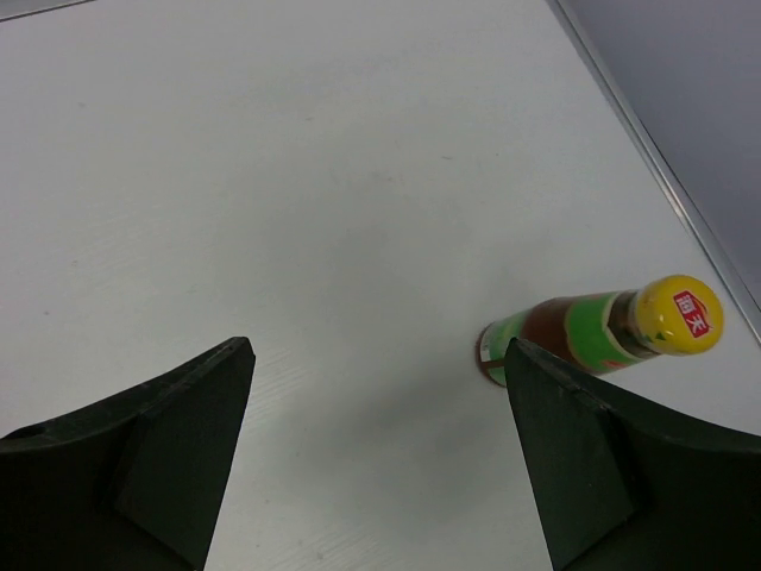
What distance is the yellow lid at (678, 309) from the robot's fingertips? Round it.
Around 5 in.

Is the dark red-green-labelled bottle at (609, 332) positioned to the left or right of the gripper in this frame?
Right.

